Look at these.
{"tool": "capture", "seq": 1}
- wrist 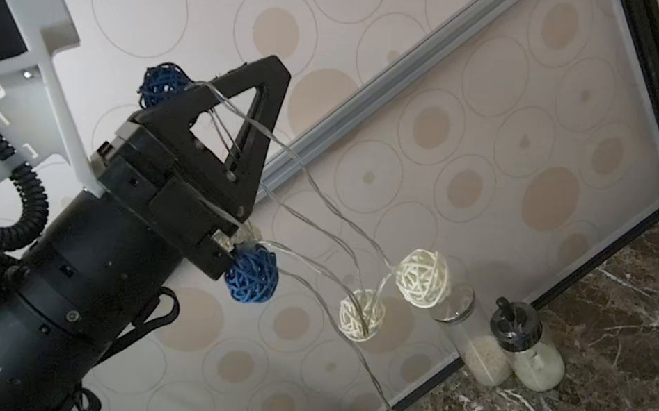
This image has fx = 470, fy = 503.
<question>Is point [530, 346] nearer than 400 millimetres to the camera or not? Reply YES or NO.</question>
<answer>NO</answer>
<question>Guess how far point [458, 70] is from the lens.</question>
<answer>~656 millimetres</answer>
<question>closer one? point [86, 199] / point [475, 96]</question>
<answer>Point [86, 199]</answer>
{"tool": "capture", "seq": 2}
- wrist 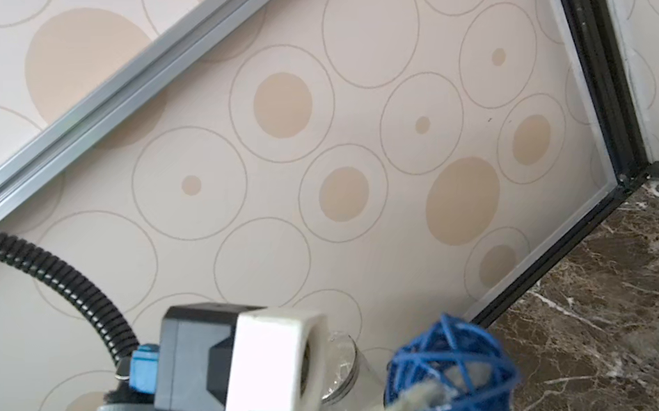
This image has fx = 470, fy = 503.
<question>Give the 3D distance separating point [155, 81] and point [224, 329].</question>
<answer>~297 millimetres</answer>
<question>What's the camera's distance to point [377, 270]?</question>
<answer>~550 millimetres</answer>
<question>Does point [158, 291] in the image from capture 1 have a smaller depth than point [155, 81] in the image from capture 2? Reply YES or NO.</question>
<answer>YES</answer>
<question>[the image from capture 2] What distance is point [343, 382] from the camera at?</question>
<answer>~395 millimetres</answer>
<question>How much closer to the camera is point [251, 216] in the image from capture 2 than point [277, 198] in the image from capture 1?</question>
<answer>181 millimetres</answer>
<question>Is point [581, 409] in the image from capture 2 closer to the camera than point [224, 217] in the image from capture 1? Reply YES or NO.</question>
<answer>NO</answer>
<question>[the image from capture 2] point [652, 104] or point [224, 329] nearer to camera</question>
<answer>Point [224, 329]</answer>
